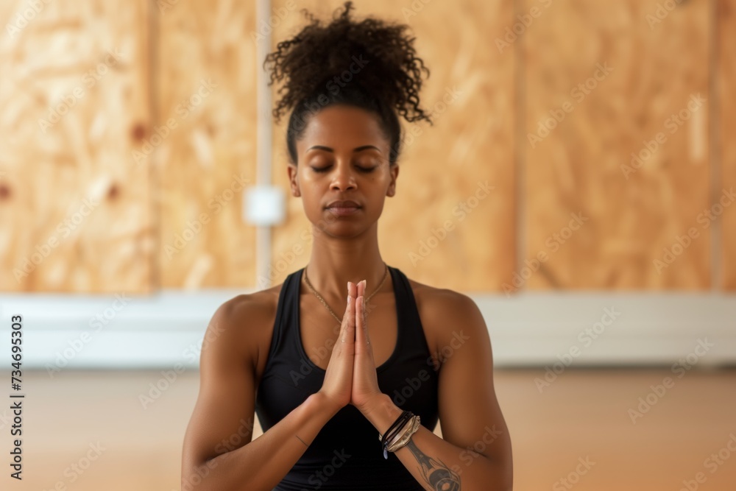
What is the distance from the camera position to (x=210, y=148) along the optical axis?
30.0ft

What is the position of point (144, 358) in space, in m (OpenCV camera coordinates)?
(-1.28, 0.64, 9.12)

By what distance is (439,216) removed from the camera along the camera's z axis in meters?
9.26

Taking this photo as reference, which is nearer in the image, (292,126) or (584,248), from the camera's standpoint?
(292,126)

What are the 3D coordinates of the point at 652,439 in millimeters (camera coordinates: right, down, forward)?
(1098, 750, 6152)

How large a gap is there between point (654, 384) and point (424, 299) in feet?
18.8

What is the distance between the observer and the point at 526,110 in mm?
9266

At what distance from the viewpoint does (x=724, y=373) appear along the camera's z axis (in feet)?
30.7

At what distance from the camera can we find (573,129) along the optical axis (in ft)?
30.5

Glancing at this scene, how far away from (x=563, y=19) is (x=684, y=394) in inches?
96.6

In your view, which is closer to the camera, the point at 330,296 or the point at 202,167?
the point at 330,296

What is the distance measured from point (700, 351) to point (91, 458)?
484 centimetres

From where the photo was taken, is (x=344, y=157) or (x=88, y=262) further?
(x=88, y=262)

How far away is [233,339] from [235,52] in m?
6.49

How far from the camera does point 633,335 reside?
30.6 feet

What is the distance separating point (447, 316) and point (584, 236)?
21.6 ft

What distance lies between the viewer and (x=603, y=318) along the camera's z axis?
30.6 feet

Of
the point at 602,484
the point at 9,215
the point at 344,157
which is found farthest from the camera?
the point at 9,215

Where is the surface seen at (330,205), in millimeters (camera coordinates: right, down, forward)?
(-68, -71, 2850)

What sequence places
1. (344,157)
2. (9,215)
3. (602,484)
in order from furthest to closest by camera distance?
1. (9,215)
2. (602,484)
3. (344,157)

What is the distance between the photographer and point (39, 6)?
356 inches

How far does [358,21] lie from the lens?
10.5 ft

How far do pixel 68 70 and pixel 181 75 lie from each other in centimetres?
63
